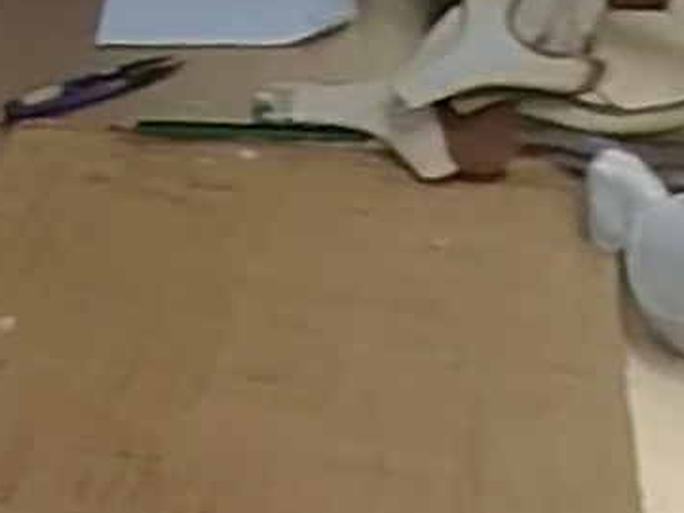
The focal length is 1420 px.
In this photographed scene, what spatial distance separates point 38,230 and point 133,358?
0.106 meters

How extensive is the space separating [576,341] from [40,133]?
28.6 cm

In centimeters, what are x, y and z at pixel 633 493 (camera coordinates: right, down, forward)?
(10.3, 8.4, 51.9)

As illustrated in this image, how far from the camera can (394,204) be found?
0.669 metres

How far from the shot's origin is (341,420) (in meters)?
0.552

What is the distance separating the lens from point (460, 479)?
20.72 inches

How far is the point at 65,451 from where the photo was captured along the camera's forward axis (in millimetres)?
540

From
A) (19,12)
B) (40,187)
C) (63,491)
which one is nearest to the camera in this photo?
(63,491)

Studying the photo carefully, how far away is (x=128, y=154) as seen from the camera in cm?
69.0

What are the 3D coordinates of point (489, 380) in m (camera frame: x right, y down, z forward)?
(0.057, 0.049, 0.570)

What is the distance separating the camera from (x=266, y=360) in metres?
0.578

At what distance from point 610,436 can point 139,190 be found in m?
0.250

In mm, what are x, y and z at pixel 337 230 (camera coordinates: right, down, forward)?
(-2, -12, 654)

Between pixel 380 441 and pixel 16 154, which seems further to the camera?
pixel 16 154

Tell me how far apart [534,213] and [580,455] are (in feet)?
0.496

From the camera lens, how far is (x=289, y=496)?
1.702ft

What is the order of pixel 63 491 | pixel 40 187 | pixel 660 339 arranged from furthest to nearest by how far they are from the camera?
pixel 40 187, pixel 660 339, pixel 63 491

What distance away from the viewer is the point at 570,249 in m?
0.635

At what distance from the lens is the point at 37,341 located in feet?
1.898

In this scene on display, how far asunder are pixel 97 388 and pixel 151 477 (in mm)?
51

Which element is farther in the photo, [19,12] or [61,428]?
[19,12]

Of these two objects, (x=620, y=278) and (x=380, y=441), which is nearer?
(x=380, y=441)

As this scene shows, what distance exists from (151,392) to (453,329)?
13.0cm
